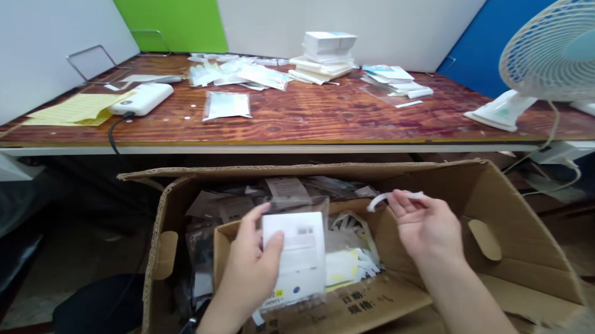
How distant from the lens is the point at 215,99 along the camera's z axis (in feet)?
1.442

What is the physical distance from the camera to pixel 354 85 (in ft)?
1.916

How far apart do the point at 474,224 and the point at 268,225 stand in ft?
1.358

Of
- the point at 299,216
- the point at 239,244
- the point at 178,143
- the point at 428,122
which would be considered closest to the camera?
the point at 239,244

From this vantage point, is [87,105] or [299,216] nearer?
[299,216]

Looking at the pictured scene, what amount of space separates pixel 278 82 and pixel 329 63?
188 millimetres

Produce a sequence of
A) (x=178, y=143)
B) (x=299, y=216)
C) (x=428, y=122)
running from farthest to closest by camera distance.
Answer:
1. (x=428, y=122)
2. (x=178, y=143)
3. (x=299, y=216)

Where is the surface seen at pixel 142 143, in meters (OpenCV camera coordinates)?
(-0.276, -0.057, 0.337)

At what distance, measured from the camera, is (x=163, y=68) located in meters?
0.579

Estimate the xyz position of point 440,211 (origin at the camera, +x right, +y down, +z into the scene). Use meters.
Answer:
(0.186, 0.076, 0.256)

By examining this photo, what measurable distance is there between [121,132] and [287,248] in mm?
406

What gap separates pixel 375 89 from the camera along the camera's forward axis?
0.580 meters

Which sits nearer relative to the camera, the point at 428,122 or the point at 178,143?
the point at 178,143

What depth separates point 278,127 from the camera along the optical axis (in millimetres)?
393

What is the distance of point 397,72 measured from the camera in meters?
0.588

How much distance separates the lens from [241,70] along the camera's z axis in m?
0.524

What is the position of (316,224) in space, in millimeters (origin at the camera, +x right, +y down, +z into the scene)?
(28, 108, 281)

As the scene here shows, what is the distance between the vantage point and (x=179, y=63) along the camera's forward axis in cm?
61.2

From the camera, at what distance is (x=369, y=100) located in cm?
52.0

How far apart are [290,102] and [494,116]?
49.6cm

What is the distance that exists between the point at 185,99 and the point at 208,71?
6.96 inches

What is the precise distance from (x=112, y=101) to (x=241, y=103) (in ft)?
0.827

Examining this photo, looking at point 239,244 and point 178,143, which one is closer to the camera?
point 239,244
